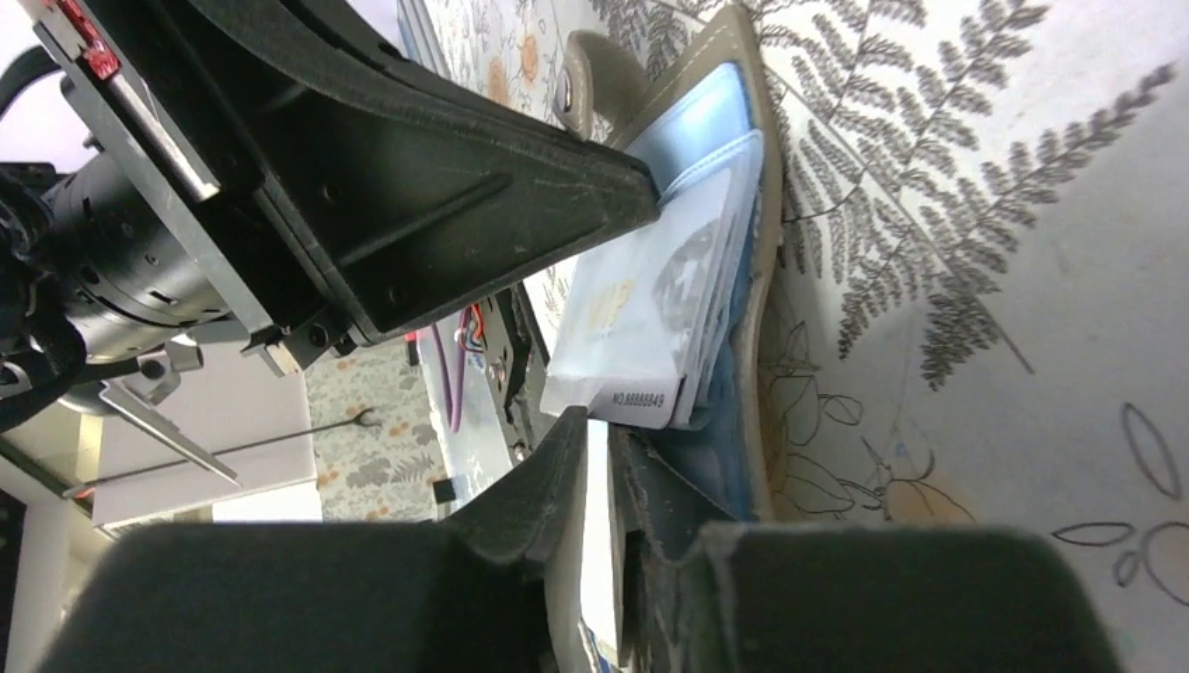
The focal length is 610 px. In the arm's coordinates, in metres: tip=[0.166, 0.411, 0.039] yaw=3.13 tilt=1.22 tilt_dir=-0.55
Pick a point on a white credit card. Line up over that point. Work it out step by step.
White credit card: at (645, 302)
Spot straight below the gripper: (709, 394)
Offset right in the image ≈ 0.002 m
Offset up in the image ≈ 0.029 m
Image right, in the arm's axes = (cos(yaw), sin(yaw)) = (cos(3.13), sin(3.13)) = (-1.000, 0.012)
Image up, in the arm's axes = (-sin(yaw), cos(yaw)) = (-0.012, -1.000)
Move = offset right * image right + offset up * image up = 0.002 * (-1.000, 0.012) + 0.029 * (-0.012, -1.000) = (-0.002, -0.029) m
New position = tip + move = (0.166, 0.411) + (-0.002, -0.029) = (0.164, 0.382) m
Distance to move = sqrt((-0.002)^2 + (-0.029)^2) = 0.029 m
Lined up before the move (within 0.02 m)? 0.029 >= 0.02, so no
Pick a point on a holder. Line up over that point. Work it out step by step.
Holder: at (731, 154)
Spot straight below the gripper: (709, 394)
Offset right in the image ≈ 0.013 m
Offset up in the image ≈ 0.062 m
Image right, in the arm's axes = (cos(yaw), sin(yaw)) = (cos(3.13), sin(3.13)) = (-1.000, 0.012)
Image up, in the arm's axes = (-sin(yaw), cos(yaw)) = (-0.012, -1.000)
Move = offset right * image right + offset up * image up = 0.013 * (-1.000, 0.012) + 0.062 * (-0.012, -1.000) = (-0.014, -0.062) m
New position = tip + move = (0.166, 0.411) + (-0.014, -0.062) = (0.152, 0.349) m
Distance to move = sqrt((-0.014)^2 + (-0.062)^2) = 0.064 m
Lined up before the move (within 0.02 m)? 0.064 >= 0.02, so no
